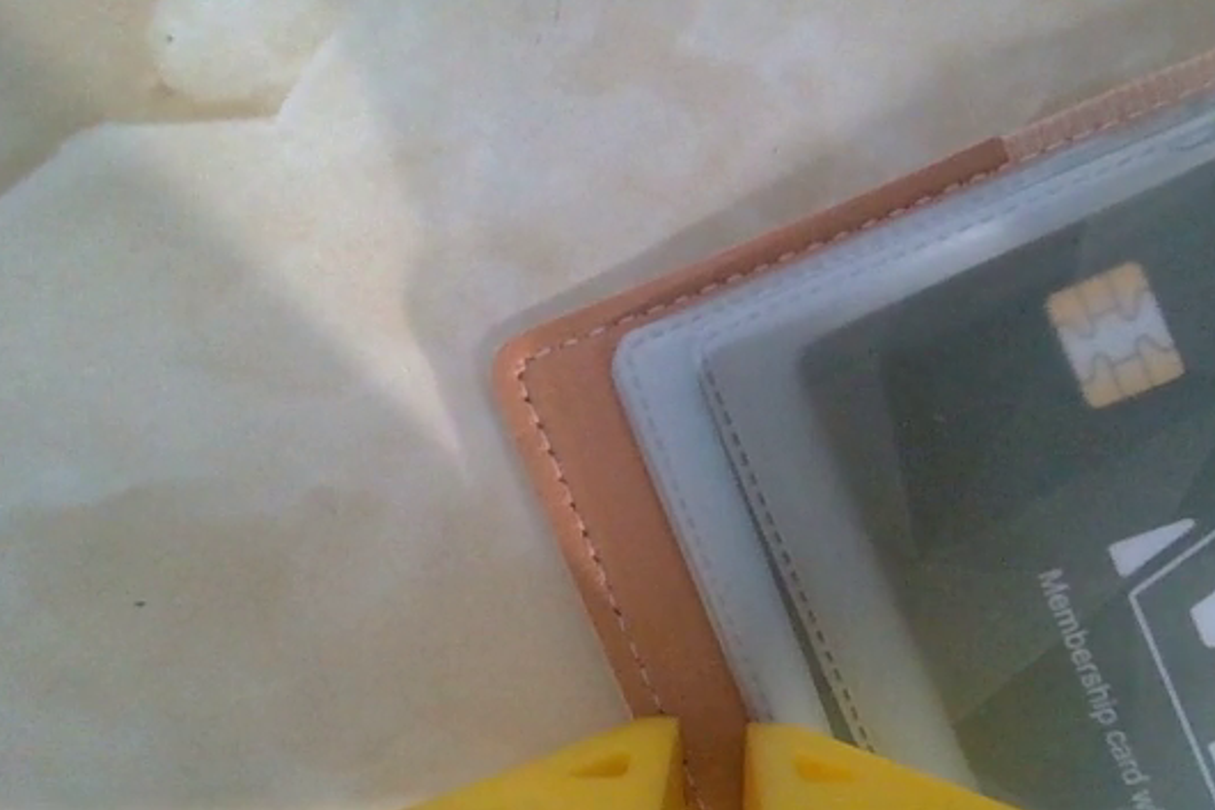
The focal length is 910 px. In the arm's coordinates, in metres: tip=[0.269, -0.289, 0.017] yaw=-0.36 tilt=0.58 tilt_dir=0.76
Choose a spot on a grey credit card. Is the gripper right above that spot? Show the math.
Grey credit card: pixel (1168, 538)
Spot straight below the gripper: (714, 766)
Gap right in the image: about 0.041 m
Gap up in the image: about 0.025 m
Image right, in the arm's axes = (cos(yaw), sin(yaw)) = (cos(-0.36), sin(-0.36)) = (0.936, -0.352)
Image up, in the arm's axes = (-sin(yaw), cos(yaw)) = (0.352, 0.936)
Move = gap right * image right + gap up * image up = 0.041 * (0.936, -0.352) + 0.025 * (0.352, 0.936) = (0.047, 0.009) m
Target = tip + move = (0.269, -0.289) + (0.047, 0.009) = (0.316, -0.280) m
Length of the move = sqrt(0.047^2 + 0.009^2) = 0.048 m
Lined up (within 0.02 m)? 0.048 >= 0.02, so no
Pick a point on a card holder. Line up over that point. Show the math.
Card holder: pixel (704, 492)
Spot straight below the gripper: (714, 766)
Gap right in the image: about -0.003 m
Gap up in the image: about 0.029 m
Image right, in the arm's axes = (cos(yaw), sin(yaw)) = (cos(-0.36), sin(-0.36)) = (0.936, -0.352)
Image up, in the arm's axes = (-sin(yaw), cos(yaw)) = (0.352, 0.936)
Move = gap right * image right + gap up * image up = -0.003 * (0.936, -0.352) + 0.029 * (0.352, 0.936) = (0.007, 0.028) m
Target = tip + move = (0.269, -0.289) + (0.007, 0.028) = (0.276, -0.261) m
Length of the move = sqrt(0.007^2 + 0.028^2) = 0.029 m
Already lined up (within 0.02 m)? 0.029 >= 0.02, so no
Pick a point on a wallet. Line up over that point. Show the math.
Wallet: pixel (1030, 473)
Spot straight below the gripper: (714, 766)
Gap right in the image: about 0.028 m
Gap up in the image: about 0.031 m
Image right, in the arm's axes = (cos(yaw), sin(yaw)) = (cos(-0.36), sin(-0.36)) = (0.936, -0.352)
Image up, in the arm's axes = (-sin(yaw), cos(yaw)) = (0.352, 0.936)
Move = gap right * image right + gap up * image up = 0.028 * (0.936, -0.352) + 0.031 * (0.352, 0.936) = (0.037, 0.019) m
Target = tip + move = (0.269, -0.289) + (0.037, 0.019) = (0.306, -0.270) m
Length of the move = sqrt(0.037^2 + 0.019^2) = 0.042 m
Already lined up (within 0.02 m)? 0.042 >= 0.02, so no
